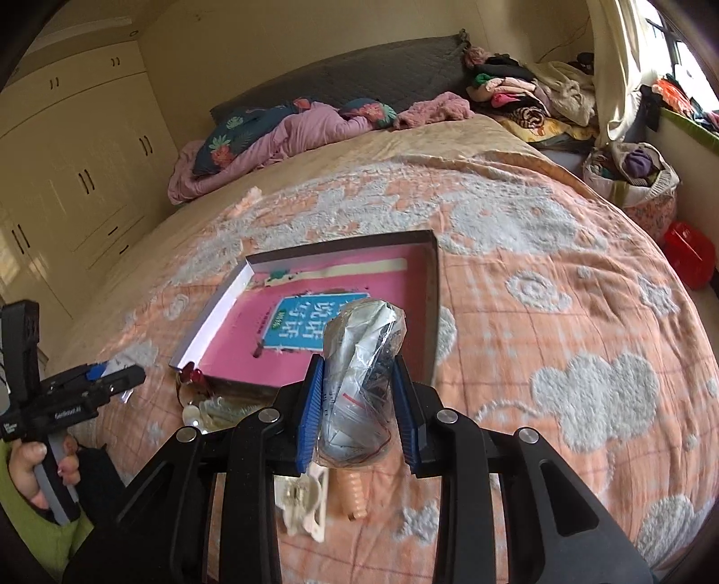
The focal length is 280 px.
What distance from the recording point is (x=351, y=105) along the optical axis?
1.29 m

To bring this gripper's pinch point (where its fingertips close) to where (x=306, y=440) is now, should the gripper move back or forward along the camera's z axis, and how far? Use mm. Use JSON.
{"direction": "back", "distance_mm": 58}

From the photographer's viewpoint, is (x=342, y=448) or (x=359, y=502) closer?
(x=342, y=448)

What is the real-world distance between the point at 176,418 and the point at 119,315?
51.8 centimetres

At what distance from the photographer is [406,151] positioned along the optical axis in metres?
0.82

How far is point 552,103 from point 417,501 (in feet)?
5.70

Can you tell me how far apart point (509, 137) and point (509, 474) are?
104.5 cm

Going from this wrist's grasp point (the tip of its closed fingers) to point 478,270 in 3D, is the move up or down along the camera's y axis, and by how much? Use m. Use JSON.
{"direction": "up", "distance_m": 0.066}

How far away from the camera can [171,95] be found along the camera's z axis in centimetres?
174.5

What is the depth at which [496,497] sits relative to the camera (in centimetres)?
10.7

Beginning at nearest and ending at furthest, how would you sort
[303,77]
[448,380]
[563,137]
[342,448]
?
[342,448] < [448,380] < [563,137] < [303,77]

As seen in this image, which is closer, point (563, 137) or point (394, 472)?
point (394, 472)

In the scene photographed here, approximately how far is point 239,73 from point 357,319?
2.66 metres

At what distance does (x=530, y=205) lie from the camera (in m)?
0.38

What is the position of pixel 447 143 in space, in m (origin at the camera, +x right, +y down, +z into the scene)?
(0.316, -0.527, 0.820)

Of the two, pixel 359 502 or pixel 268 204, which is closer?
pixel 359 502

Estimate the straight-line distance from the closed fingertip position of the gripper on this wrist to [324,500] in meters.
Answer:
0.13

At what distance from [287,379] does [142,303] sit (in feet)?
1.77

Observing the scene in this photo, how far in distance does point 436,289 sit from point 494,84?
1519mm

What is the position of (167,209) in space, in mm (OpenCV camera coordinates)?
(-1869, -846, 2167)

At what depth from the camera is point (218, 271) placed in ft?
1.62

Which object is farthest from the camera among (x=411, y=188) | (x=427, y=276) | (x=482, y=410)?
(x=411, y=188)

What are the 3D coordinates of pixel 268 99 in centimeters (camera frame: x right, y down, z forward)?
(-69.5, -154.5, 169.9)

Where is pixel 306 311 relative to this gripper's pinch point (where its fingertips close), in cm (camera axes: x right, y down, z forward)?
(-6.2, -1.6, 19.8)

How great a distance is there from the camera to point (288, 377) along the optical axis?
26.5 cm

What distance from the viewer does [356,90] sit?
155.8cm

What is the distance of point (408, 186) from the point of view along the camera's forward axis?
0.57 meters
